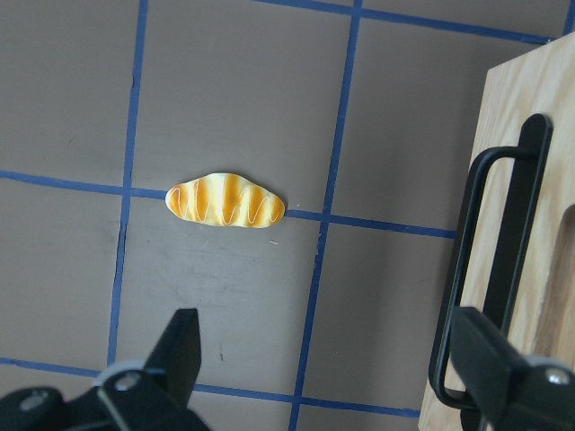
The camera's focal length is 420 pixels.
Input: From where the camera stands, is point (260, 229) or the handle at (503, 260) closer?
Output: Looks like the handle at (503, 260).
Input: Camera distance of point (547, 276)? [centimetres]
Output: The depth is 23.3 cm.
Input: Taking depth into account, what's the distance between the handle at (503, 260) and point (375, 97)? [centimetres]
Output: The distance is about 28.0 cm.
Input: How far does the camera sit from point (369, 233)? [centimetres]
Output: 51.5 cm.
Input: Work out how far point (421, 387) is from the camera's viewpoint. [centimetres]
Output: Approximately 54.4 cm.
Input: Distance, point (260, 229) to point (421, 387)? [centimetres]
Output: It's about 29.4 cm.
